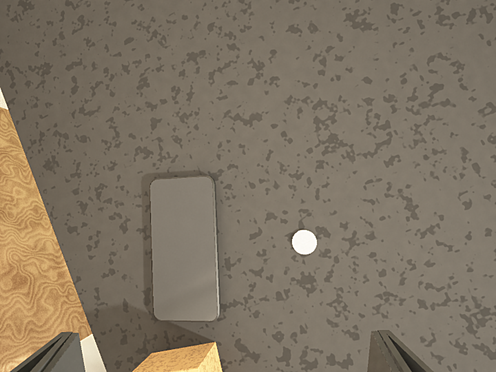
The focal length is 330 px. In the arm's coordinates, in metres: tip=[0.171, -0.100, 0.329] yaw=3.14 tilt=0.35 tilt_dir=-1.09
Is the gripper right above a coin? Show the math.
Coin: pixel (304, 242)
Spot straight below the gripper: (288, 241)
Gap right in the picture ≈ 0.016 m
Gap up in the picture ≈ 0.000 m
Picture right, in the arm's axes = (cos(yaw), sin(yaw)) = (cos(3.14), sin(3.14)) = (-1.000, 0.002)
Picture up, in the arm's axes = (-sin(yaw), cos(yaw)) = (-0.002, -1.000)
Move = gap right * picture right + gap up * picture up = 0.016 * (-1.000, 0.002) + 0.000 * (-0.002, -1.000) = (-0.016, 0.000) m
Target = tip + move = (0.171, -0.100) + (-0.016, 0.000) = (0.155, -0.100) m
Length of the move = sqrt((-0.016)^2 + 0.000^2) = 0.016 m
Lined up (within 0.02 m)? 0.016 < 0.02, so yes
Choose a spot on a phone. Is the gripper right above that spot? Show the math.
Phone: pixel (184, 249)
Spot straight below the gripper: (288, 241)
Gap right in the picture ≈ -0.108 m
Gap up in the picture ≈ -0.008 m
Picture right, in the arm's axes = (cos(yaw), sin(yaw)) = (cos(3.14), sin(3.14)) = (-1.000, 0.002)
Picture up, in the arm's axes = (-sin(yaw), cos(yaw)) = (-0.002, -1.000)
Move = gap right * picture right + gap up * picture up = -0.108 * (-1.000, 0.002) + (-0.008) * (-0.002, -1.000) = (0.108, 0.008) m
Target = tip + move = (0.171, -0.100) + (0.108, 0.008) = (0.279, -0.092) m
Length of the move = sqrt(0.108^2 + 0.008^2) = 0.108 m
Lined up (within 0.02 m)? 0.108 >= 0.02, so no
